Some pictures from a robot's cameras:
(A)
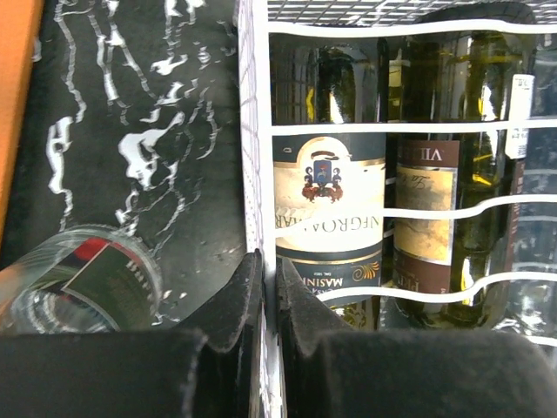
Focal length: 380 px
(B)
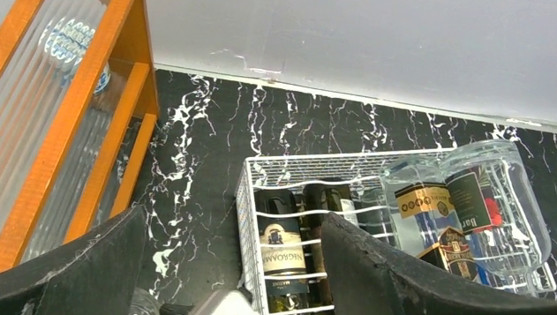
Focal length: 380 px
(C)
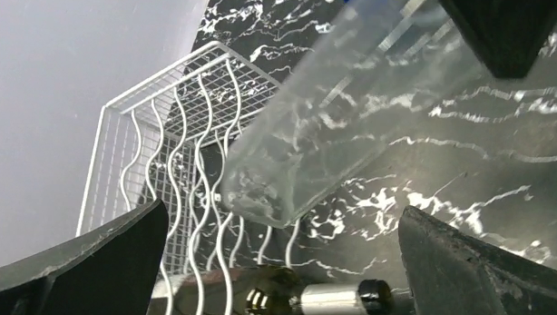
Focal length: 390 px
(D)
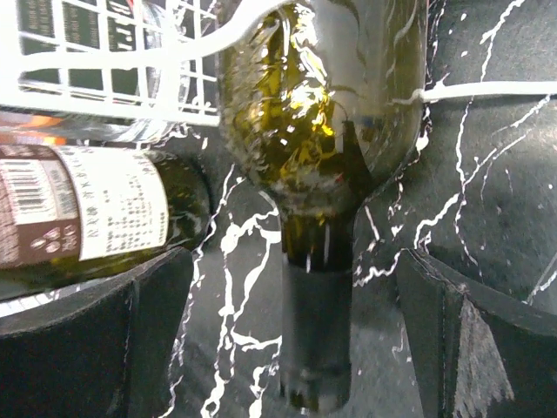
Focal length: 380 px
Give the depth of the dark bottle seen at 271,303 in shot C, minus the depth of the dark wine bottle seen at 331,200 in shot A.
13.0 centimetres
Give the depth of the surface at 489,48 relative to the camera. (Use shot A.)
20.3 centimetres
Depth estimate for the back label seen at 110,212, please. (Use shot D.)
19.3 centimetres
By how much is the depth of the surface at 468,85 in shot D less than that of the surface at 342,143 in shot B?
55.8 centimetres
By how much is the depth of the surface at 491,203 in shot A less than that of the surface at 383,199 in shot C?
15.1 centimetres
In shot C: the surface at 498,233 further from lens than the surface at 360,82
yes
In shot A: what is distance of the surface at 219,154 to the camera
26.7 centimetres
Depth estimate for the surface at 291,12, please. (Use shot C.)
55.1 centimetres
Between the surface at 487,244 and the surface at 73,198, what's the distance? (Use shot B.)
50.1 centimetres
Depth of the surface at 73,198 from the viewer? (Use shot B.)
42.5 centimetres
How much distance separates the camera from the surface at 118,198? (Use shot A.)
26.4 centimetres
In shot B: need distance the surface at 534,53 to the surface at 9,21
74.9 centimetres
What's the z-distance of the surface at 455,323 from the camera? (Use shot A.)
23.9 centimetres
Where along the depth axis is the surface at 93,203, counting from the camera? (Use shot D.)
18.6 centimetres
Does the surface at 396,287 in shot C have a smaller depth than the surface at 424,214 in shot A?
no
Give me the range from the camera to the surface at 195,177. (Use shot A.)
26.9 centimetres
